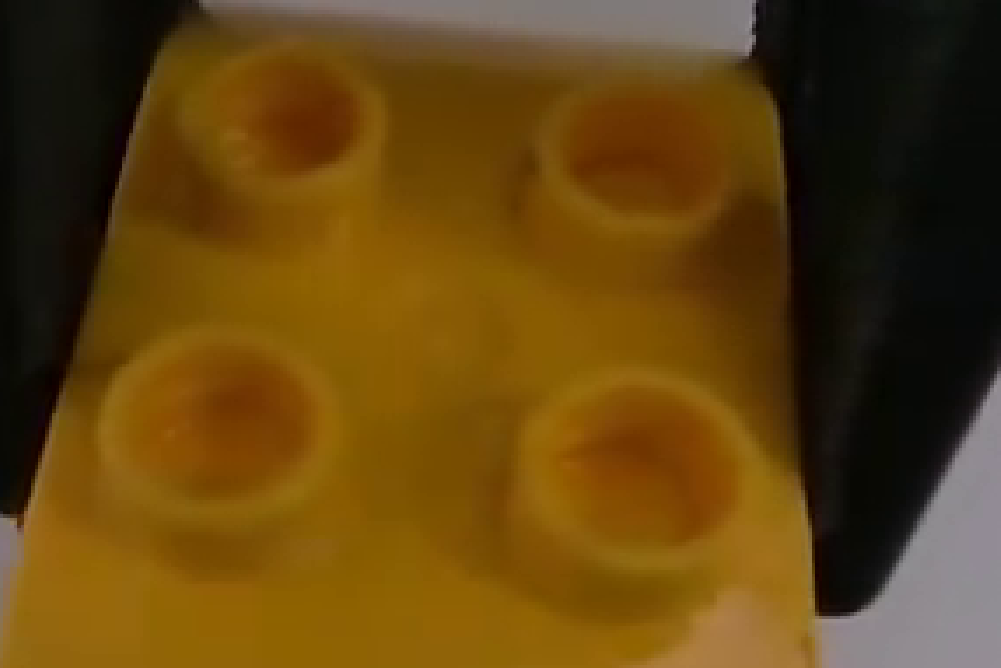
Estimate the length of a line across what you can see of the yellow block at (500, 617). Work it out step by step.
True size ≈ 3.3 cm
Opposite edges: (24, 551), (811, 660)
Apparent size = √((811 - 24)² + (660 - 551)²) = 795 px
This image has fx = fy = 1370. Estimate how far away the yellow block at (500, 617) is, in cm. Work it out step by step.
Depth = focal length · true size / apparent size = 1370 · 3.3 / 795 = 5.7 cm
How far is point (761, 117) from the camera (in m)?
0.066
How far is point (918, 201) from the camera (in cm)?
5.3
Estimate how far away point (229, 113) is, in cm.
6.5
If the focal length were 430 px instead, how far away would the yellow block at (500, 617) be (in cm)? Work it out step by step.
Depth = focal length · true size / apparent size = 430 · 3.3 / 795 = 1.8 cm
